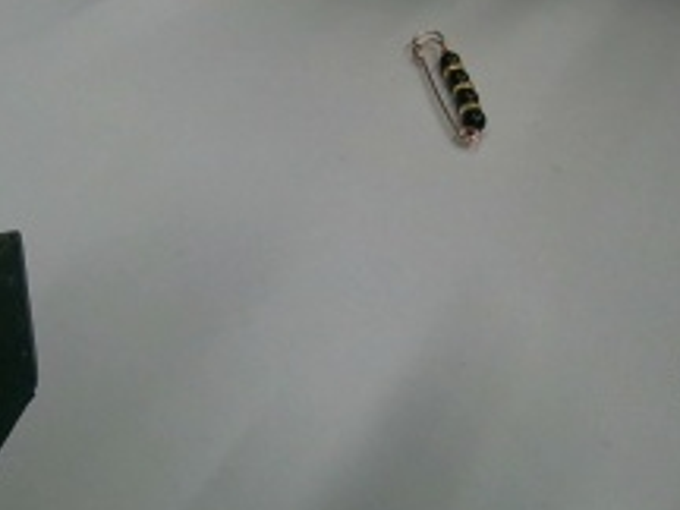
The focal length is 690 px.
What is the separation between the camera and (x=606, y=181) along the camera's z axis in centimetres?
22.4

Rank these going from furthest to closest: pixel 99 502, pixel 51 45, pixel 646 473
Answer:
pixel 51 45, pixel 646 473, pixel 99 502

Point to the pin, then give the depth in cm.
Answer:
(454, 89), 22.7 cm

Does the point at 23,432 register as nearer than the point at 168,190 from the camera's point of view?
Yes

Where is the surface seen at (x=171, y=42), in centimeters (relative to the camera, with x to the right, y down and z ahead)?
(-5.8, -7.2, 22.6)

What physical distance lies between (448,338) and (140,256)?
8.1 centimetres

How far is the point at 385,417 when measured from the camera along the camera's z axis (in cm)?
16.1

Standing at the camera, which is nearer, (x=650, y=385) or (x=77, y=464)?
(x=77, y=464)

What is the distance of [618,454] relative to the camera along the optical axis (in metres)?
0.17

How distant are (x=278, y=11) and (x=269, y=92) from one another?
0.153 feet

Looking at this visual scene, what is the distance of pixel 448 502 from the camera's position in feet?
0.50

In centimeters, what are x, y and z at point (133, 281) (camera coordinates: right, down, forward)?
(-5.2, 0.7, 16.8)

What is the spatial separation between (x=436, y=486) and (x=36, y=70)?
167 mm

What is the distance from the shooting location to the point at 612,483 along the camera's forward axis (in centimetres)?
16.2

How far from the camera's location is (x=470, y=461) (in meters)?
0.16

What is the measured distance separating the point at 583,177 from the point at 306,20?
0.367ft

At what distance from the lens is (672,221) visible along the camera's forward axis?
0.716 ft

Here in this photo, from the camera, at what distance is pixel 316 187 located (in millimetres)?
199
